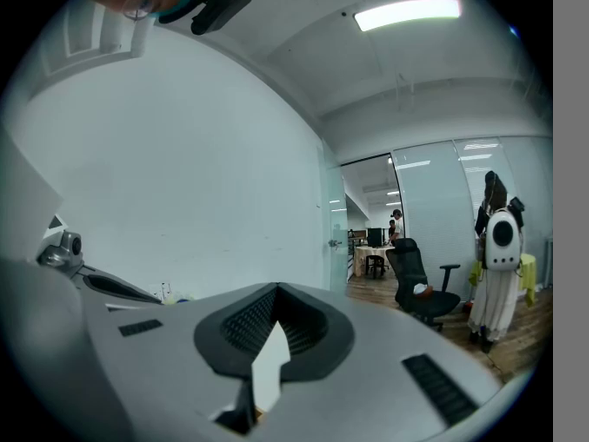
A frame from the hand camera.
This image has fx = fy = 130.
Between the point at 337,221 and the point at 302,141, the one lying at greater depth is the point at 337,221.
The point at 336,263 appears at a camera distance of 1.34 meters.
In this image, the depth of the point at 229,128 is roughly 0.63 meters.
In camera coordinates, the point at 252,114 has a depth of 0.76 meters.
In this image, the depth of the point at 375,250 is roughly 2.17 meters.
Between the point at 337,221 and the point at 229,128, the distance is 1.40 meters.
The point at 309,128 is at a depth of 1.39 meters.
